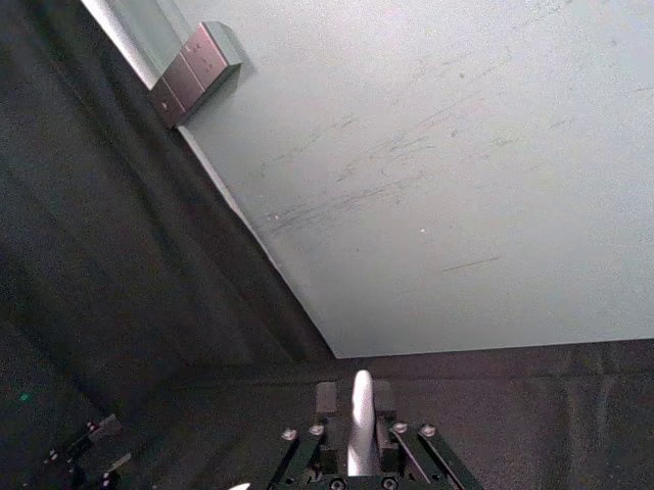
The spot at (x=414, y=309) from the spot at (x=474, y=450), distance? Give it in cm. 54.1 centimeters
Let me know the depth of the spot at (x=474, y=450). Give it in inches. 12.9 inches
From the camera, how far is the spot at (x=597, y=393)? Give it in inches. 12.2 inches
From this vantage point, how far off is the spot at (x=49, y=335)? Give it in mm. 817 millimeters
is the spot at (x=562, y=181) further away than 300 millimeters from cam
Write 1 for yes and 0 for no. 1
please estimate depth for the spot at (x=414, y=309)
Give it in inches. 34.0 inches
